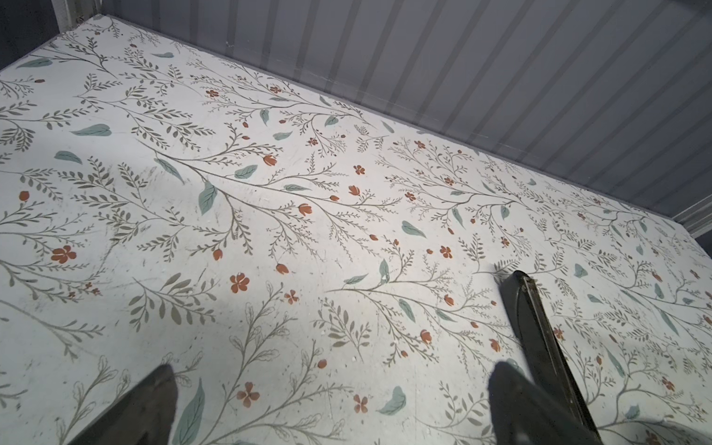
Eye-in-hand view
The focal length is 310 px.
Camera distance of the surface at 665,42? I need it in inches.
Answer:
19.2 in
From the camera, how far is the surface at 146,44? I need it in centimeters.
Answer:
39.8 cm
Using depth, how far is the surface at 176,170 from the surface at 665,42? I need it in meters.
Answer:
0.694 m
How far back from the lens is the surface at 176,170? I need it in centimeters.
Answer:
30.1 cm
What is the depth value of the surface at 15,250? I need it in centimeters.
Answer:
20.9 cm
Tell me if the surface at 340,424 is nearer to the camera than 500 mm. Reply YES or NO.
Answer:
YES
